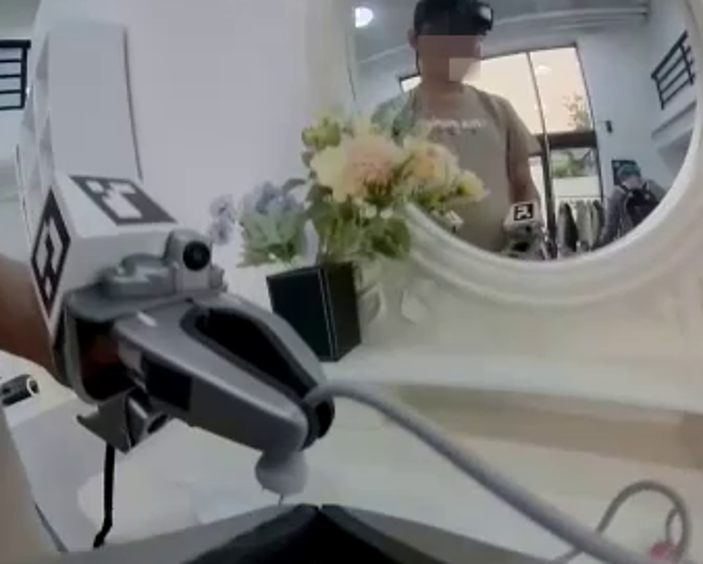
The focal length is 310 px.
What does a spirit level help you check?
Whether a surface is level

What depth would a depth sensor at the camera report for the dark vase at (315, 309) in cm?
39.3 cm

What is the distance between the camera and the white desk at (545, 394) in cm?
27.4 cm

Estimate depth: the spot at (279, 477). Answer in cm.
12.3 cm

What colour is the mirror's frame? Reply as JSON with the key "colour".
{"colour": "white"}

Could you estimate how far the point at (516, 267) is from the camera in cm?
37.3 cm

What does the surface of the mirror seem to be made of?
It seems to be made of reflective glass.

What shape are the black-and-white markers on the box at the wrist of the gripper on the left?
Square

